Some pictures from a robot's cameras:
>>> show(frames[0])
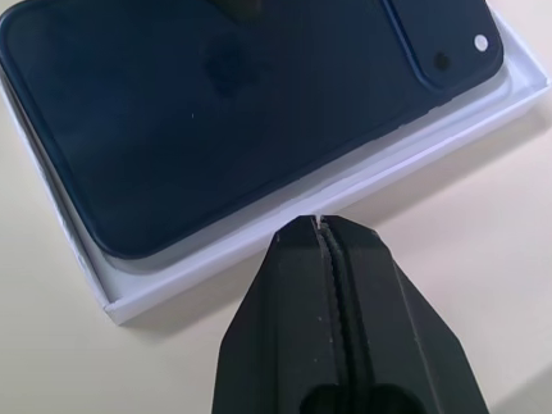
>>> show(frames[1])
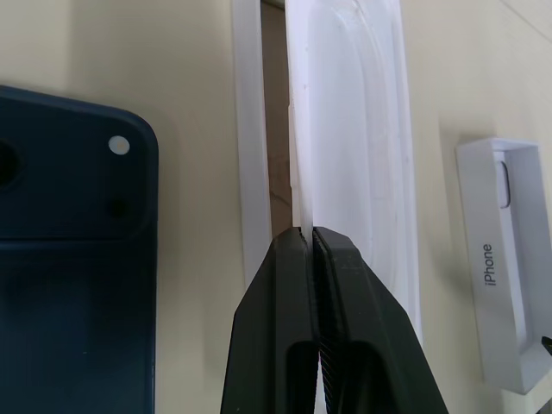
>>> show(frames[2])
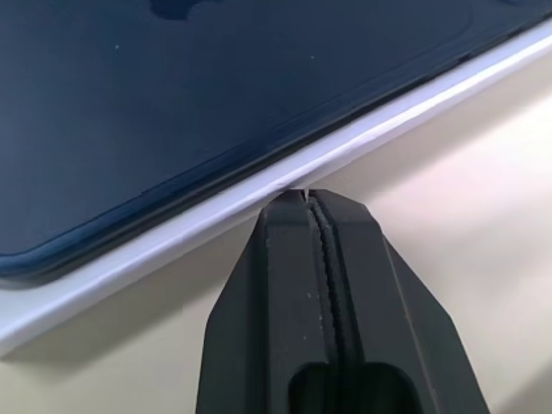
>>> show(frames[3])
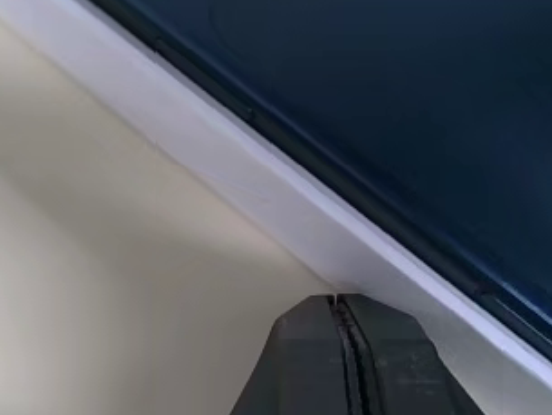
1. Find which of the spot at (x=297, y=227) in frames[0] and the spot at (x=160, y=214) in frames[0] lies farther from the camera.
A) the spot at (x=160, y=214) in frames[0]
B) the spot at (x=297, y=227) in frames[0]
A)
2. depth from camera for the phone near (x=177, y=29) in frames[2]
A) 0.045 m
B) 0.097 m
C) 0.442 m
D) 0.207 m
B)
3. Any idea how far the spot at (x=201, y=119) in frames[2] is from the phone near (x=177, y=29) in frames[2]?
0.019 m
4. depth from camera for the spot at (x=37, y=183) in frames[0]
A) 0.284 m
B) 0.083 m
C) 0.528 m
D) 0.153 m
D)
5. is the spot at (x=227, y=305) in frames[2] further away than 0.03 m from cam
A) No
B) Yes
B)
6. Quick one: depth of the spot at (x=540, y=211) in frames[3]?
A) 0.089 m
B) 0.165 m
A)
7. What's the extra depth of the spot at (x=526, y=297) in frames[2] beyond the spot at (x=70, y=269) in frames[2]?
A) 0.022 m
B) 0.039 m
B)
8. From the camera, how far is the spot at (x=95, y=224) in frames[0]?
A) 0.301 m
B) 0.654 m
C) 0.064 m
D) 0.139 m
D)
